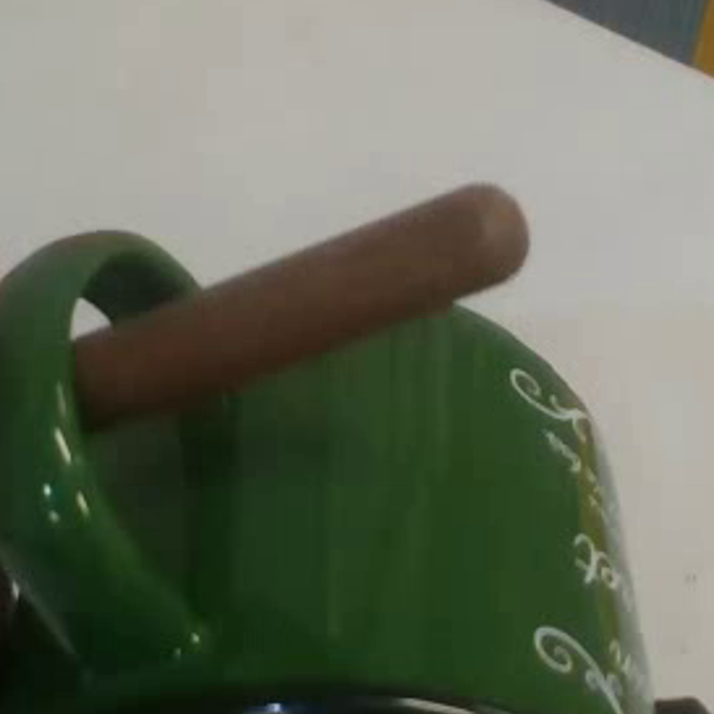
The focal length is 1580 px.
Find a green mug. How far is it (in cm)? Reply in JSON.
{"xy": [354, 561], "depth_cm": 15.2}
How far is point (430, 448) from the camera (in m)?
0.17
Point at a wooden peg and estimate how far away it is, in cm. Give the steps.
Position in the image: (296, 307)
Endpoints: (80, 392), (523, 220)
Span in pixels = √((523 − 80)² + (392 − 220)²) = 475 px
Real span ≈ 4.4 cm
Depth = focal length × real span / span in pixels = 1580 × 4.4 / 475 = 14.6 cm
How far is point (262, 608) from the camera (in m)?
0.15
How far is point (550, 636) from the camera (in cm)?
15.2
